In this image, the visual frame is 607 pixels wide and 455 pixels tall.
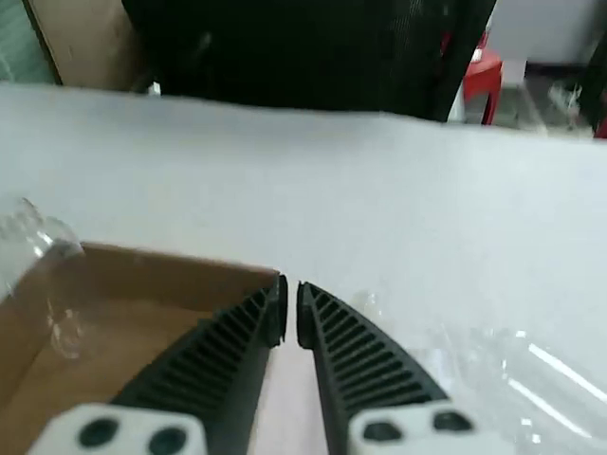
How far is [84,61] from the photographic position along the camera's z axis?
1091 millimetres

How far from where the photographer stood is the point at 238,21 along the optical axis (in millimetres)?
496

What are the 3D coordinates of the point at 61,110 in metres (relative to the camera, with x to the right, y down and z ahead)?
(-0.267, -0.125, 0.455)

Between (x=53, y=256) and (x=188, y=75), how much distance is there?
430 millimetres

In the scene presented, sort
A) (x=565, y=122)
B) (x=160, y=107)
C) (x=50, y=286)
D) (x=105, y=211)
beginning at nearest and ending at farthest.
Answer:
(x=50, y=286)
(x=105, y=211)
(x=160, y=107)
(x=565, y=122)

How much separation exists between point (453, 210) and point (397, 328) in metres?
0.134

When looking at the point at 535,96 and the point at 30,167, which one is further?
the point at 535,96

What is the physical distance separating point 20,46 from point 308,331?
110.4cm

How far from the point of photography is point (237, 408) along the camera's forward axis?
0.092m

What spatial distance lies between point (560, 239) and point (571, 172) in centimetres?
9.6

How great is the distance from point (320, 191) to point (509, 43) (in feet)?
6.189

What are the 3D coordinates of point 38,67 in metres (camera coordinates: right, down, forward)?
(-0.624, -0.365, 0.973)

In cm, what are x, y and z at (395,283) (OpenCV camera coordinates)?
(6.2, 4.2, 32.1)

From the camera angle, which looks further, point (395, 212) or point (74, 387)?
point (395, 212)

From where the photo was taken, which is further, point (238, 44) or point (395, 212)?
point (238, 44)

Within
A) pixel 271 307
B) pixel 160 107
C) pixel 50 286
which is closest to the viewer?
pixel 271 307

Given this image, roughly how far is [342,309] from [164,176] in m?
0.319

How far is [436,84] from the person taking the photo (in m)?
0.553

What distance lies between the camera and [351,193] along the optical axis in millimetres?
385

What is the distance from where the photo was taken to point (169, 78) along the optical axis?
0.621 metres

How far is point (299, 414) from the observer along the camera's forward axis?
0.831ft

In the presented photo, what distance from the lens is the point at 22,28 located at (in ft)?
2.996

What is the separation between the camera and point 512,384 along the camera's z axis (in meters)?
0.271
